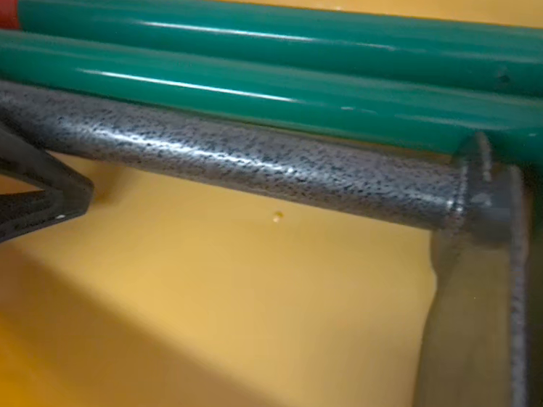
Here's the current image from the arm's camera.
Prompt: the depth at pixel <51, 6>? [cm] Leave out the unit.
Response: 20.4

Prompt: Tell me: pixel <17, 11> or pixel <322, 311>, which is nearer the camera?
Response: pixel <322, 311>

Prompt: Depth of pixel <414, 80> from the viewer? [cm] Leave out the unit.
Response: 17.7

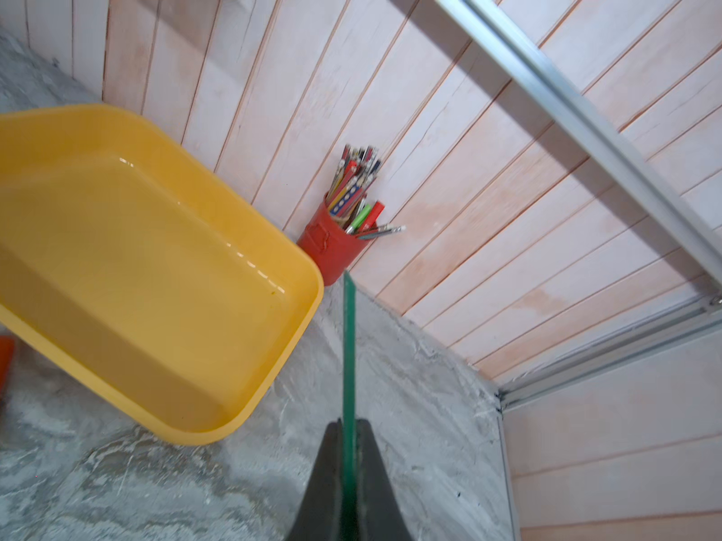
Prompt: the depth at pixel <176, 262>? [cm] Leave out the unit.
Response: 37.5

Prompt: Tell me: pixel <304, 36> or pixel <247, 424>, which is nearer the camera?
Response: pixel <247, 424>

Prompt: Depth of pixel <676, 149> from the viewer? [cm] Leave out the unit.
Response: 36.7

